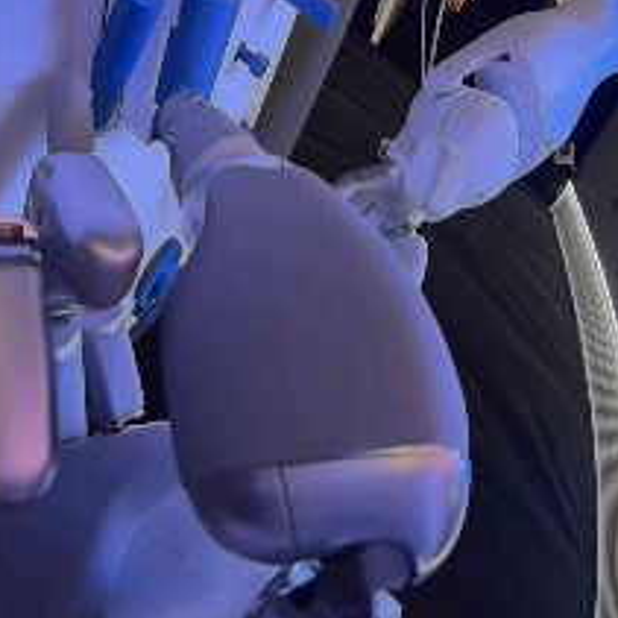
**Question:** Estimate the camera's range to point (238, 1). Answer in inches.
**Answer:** Depth: 5.3in.

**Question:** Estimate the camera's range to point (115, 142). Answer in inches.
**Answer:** Depth: 6.3in.

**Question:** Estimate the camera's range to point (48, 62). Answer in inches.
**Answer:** Depth: 3.7in.

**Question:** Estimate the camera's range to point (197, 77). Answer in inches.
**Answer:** Depth: 5.4in.

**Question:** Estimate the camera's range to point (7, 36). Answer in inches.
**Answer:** Depth: 2.9in.

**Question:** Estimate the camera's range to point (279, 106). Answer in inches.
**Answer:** Depth: 17.5in.

